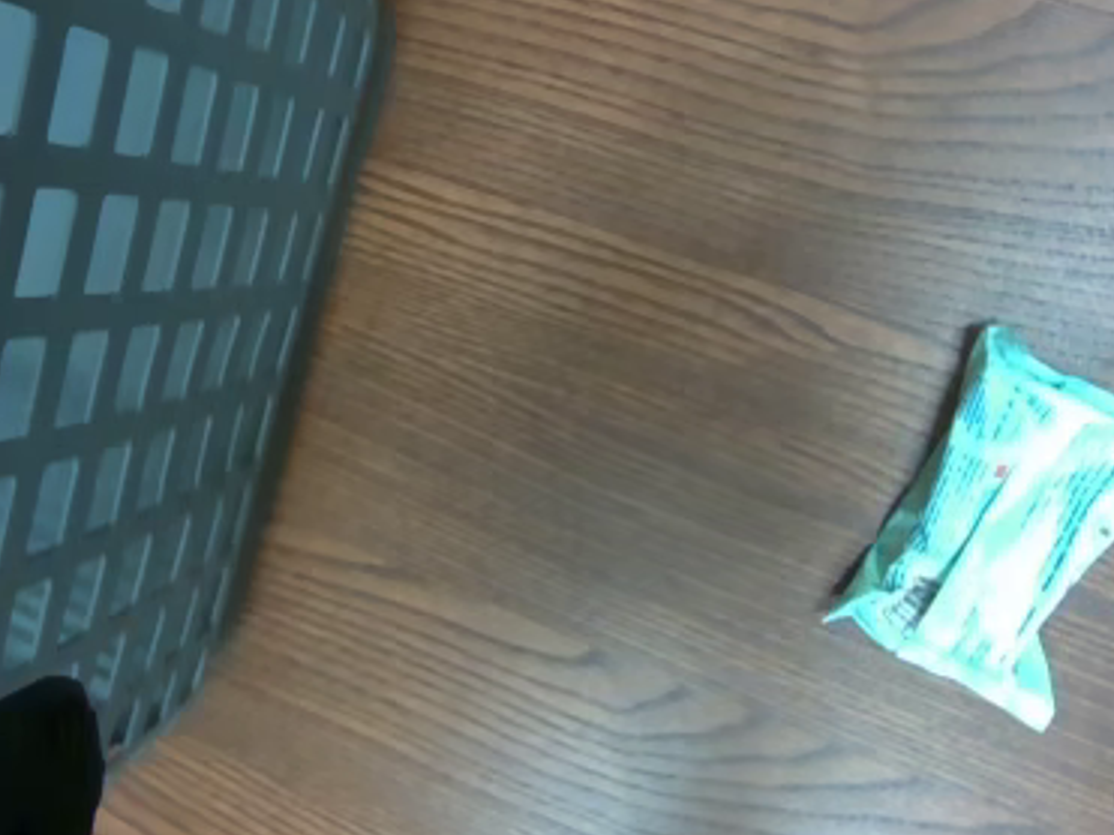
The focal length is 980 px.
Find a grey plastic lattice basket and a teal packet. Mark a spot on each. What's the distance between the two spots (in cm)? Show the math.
Grey plastic lattice basket: at (52, 55), depth ≈ 20.5 cm
Teal packet: at (1046, 473), depth ≈ 34.1 cm
Offset in the image plane ≈ 29.1 cm
Depth offset = 34.1 - 20.5 = 13.6 cm
Straight-line distance = √(offset in the image plane² + depth offset²) = √(29.1² + 13.6²) = 32.1 cm
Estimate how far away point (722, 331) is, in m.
0.377
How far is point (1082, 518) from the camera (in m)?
0.336
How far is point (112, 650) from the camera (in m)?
0.335
